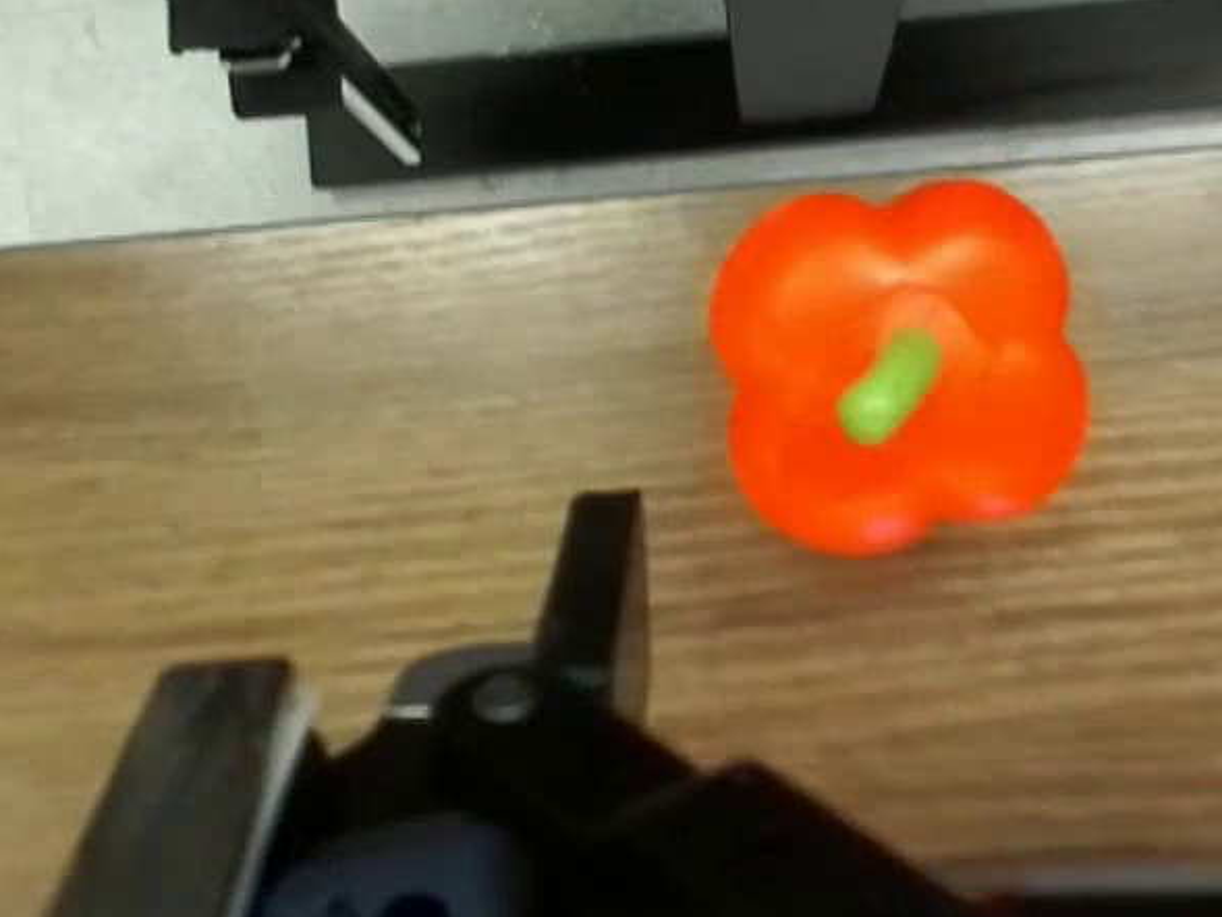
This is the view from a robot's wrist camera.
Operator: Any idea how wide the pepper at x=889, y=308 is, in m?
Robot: 0.047 metres
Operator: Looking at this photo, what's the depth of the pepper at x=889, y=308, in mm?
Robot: 212 millimetres
